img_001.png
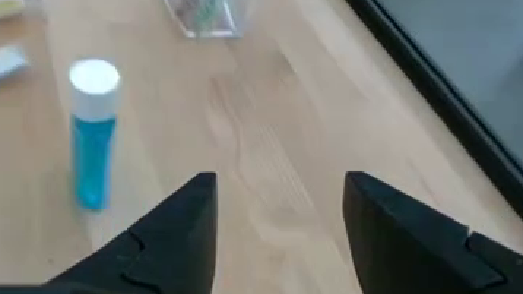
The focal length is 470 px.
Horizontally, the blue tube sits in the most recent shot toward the left.
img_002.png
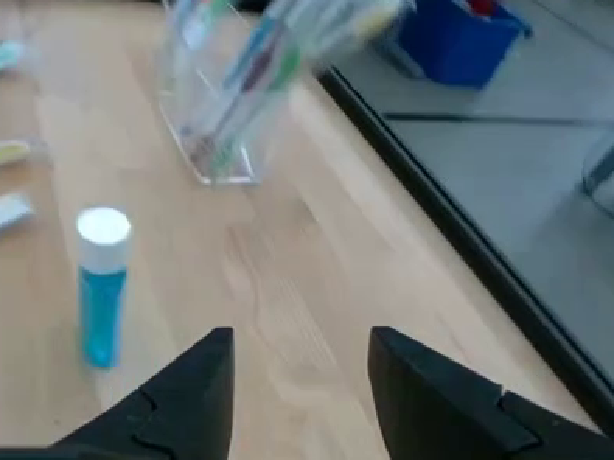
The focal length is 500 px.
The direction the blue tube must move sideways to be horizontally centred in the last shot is right.
